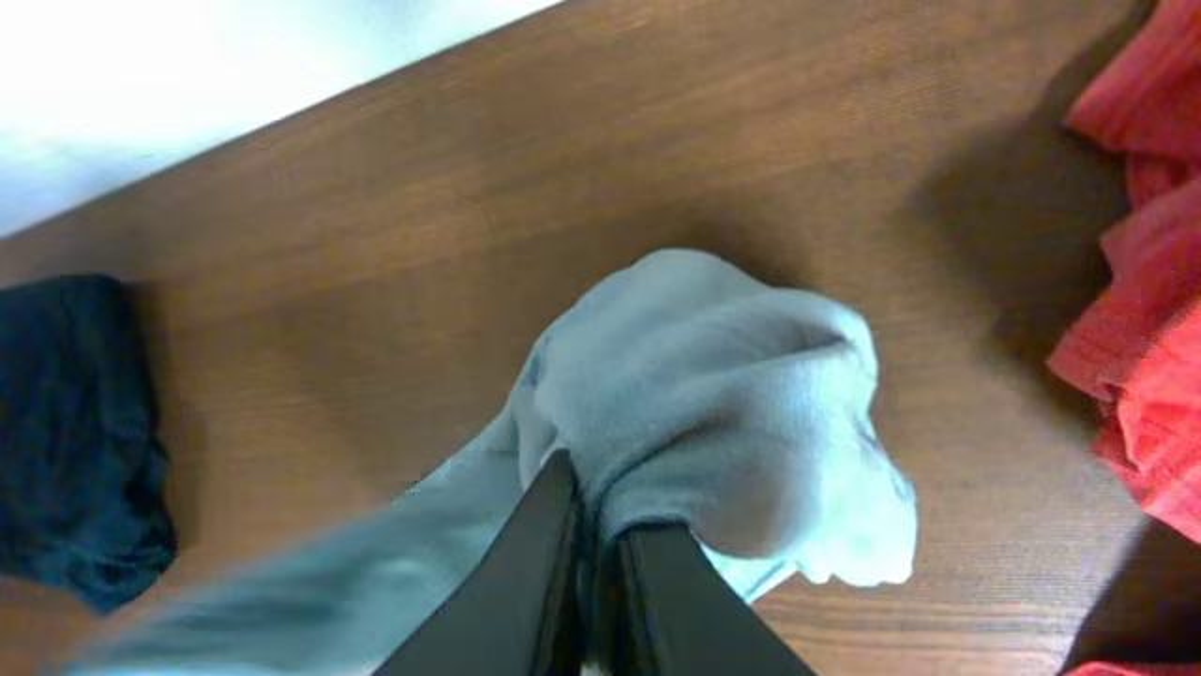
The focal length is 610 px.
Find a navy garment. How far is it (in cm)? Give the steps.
Position in the image: (85, 522)
Edge pixels: (88, 276), (88, 601)
Apparent span = 601 − 276 = 325 px
Actual span ≈ 29.0 cm
Depth = focal length × actual span ÷ apparent span = 610 × 29.0 ÷ 325 = 54.4 cm
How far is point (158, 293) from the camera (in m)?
0.583
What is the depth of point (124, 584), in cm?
53.2
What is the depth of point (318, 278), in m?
0.499
